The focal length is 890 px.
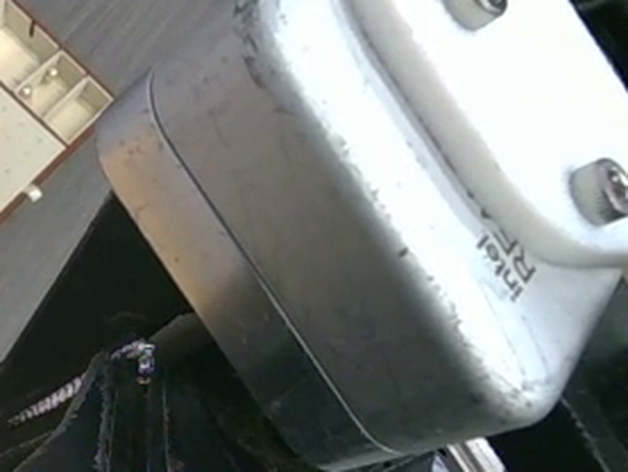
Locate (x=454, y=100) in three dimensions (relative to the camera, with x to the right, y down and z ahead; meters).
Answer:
(0.011, -0.011, 0.073)

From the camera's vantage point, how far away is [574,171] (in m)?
0.08

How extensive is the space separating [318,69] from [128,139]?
0.061ft

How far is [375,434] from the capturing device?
0.259ft

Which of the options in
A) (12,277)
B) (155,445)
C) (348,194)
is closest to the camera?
(348,194)

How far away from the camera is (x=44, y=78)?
0.57 m

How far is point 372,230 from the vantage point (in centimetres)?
7.0

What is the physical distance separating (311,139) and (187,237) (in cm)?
1.6

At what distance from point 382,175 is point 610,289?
0.03 meters

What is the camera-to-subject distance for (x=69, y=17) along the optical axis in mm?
623

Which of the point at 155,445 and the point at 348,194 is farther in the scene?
the point at 155,445

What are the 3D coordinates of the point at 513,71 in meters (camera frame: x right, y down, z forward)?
(0.016, -0.014, 0.079)

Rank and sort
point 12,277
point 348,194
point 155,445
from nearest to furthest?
point 348,194 < point 155,445 < point 12,277

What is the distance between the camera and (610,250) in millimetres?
80

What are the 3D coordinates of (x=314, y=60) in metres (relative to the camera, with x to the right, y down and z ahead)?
(0.000, -0.013, 0.069)

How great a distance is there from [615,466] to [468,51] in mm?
39

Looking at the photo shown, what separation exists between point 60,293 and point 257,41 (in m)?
0.10

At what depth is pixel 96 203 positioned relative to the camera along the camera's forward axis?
1.882 feet

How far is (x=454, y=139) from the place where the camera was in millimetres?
74

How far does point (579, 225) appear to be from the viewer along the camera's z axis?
0.254ft

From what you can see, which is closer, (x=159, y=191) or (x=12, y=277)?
(x=159, y=191)

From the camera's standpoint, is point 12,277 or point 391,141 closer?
point 391,141

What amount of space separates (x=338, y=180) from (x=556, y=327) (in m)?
0.02
